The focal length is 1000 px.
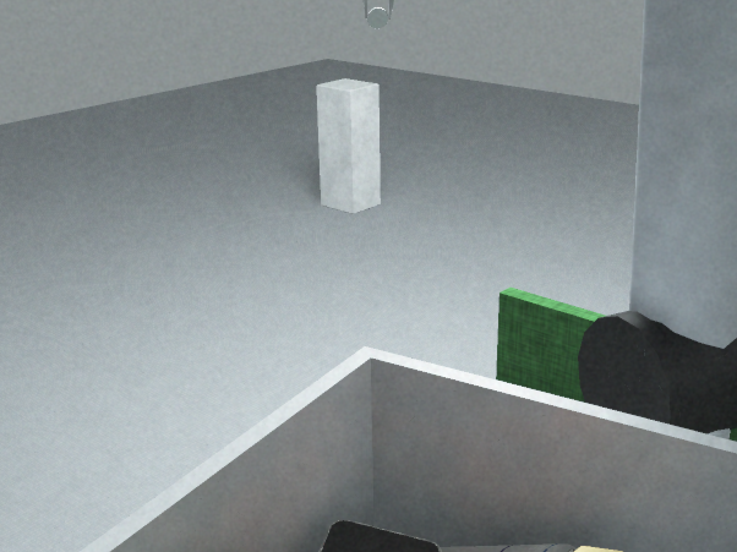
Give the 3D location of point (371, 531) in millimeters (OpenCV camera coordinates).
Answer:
(2, 162, 626)

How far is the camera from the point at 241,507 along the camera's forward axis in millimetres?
571

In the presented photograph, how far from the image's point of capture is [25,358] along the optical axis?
2562 mm

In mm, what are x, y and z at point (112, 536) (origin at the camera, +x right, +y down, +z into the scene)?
(-127, 129, 492)

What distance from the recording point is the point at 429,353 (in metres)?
2.54

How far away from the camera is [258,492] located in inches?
22.99

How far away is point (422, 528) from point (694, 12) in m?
0.39

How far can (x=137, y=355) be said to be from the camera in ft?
8.41

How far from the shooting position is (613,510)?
0.61 m

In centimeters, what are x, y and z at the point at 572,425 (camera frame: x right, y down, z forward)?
(12.4, 9.1, 60.3)

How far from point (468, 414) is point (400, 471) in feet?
0.26

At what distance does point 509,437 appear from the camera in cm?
63.1

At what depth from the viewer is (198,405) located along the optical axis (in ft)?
7.59

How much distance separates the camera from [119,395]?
2364 millimetres
